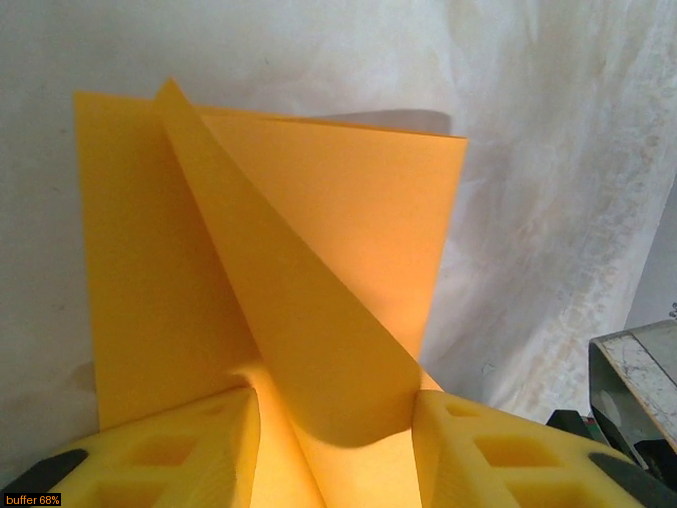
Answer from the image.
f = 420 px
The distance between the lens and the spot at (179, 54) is 62 millimetres.
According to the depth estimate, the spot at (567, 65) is 166 millimetres from the camera.
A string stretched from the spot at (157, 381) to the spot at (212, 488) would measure 22 millimetres.
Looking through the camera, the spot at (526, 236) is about 187 millimetres away.
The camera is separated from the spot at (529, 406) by 286 millimetres.
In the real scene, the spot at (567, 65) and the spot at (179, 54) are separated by 164 millimetres, point to point.
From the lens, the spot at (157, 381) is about 75 millimetres away.
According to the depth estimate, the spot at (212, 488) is 63 millimetres from the camera.
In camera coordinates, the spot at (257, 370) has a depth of 90 millimetres.
